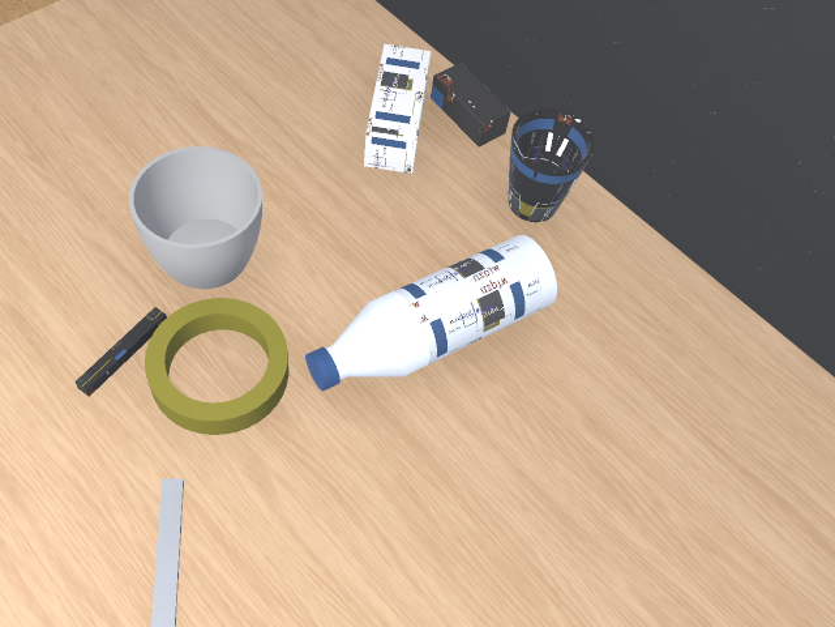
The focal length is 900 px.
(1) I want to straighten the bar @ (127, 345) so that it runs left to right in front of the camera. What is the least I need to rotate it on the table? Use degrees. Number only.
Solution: 55
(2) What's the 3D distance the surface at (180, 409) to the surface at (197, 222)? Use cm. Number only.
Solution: 18.4
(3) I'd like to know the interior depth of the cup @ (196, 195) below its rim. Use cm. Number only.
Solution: 7.1
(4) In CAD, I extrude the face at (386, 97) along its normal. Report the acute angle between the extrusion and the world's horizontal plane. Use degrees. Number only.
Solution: 90
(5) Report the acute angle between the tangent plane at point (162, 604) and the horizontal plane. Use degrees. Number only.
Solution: 0
